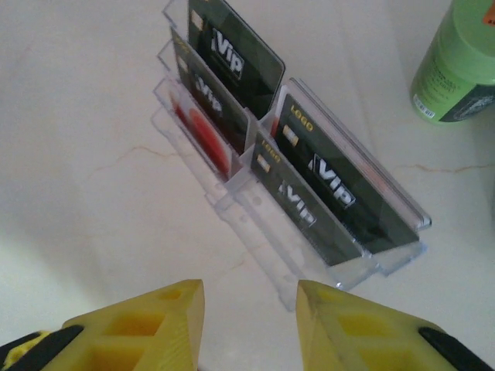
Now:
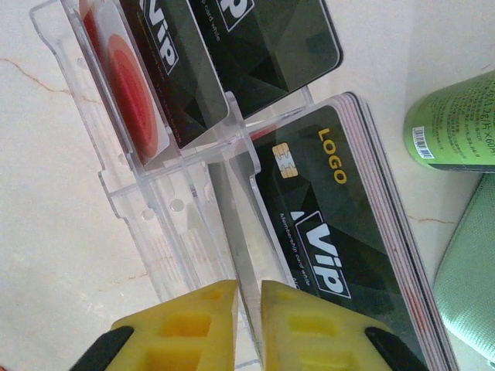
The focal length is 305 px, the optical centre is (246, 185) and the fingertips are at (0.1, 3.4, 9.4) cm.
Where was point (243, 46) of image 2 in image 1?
[247, 83]
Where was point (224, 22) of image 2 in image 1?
[236, 76]
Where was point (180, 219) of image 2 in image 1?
[262, 211]
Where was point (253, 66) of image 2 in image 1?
[255, 90]
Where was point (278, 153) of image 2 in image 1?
[286, 133]
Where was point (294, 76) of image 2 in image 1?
[273, 83]
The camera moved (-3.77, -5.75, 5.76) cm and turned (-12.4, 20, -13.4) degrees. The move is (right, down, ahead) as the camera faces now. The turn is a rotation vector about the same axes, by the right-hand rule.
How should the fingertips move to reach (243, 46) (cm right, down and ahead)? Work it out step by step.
In image 1: (247, 83)
Lens distortion: small
Without the rotation = (247, 83) rotated by (12.4, -20, 13.4) degrees = (168, -15)
Parallax in x = 168 - 243 = -75 px
Pixels from centre = 168 - 246 = -78 px
Depth = (focal length * move right - pixels from centre * move ahead) / parallax = (305 * (-3.77) - (-78) * 5.76) / (-75) = (-1149.85 - (-449.28)) / (-75) = -700.57 / (-75) = 9.3 cm
Right of the camera = (x - centre x) * depth / focal length = (243 - 246) * 9.3 / 305 = -0.1 cm
Down from the camera = (y - centre y) * depth / focal length = (46 - 185) * 9.3 / 305 = -4.2 cm
Offset = (right, down, depth) - fingertips = (-0.1, -4.2, 9.3) - (0.1, 3.4, 9.4) = (-0.2, -7.6, -0.1) cm
Is that point where the fingertips would close? no
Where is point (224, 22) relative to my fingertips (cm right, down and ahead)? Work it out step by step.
In image 1: (236, 76)
Lens distortion: small
Without the rotation = (236, 76) rotated by (12.4, -20, 13.4) degrees = (157, -29)
Parallax in x = 157 - 224 = -67 px
Pixels from centre = 157 - 246 = -89 px
Depth = (focal length * move right - pixels from centre * move ahead) / parallax = (305 * (-3.77) - (-89) * 5.76) / (-67) = (-1149.85 - (-512.64)) / (-67) = -637.21 / (-67) = 9.5 cm
Right of the camera = (x - centre x) * depth / focal length = (224 - 246) * 9.5 / 305 = -0.7 cm
Down from the camera = (y - centre y) * depth / focal length = (22 - 185) * 9.5 / 305 = -5.1 cm
Offset = (right, down, depth) - fingertips = (-0.7, -5.1, 9.5) - (0.1, 3.4, 9.4) = (-0.8, -8.5, 0.1) cm
Is that point where the fingertips would close? no
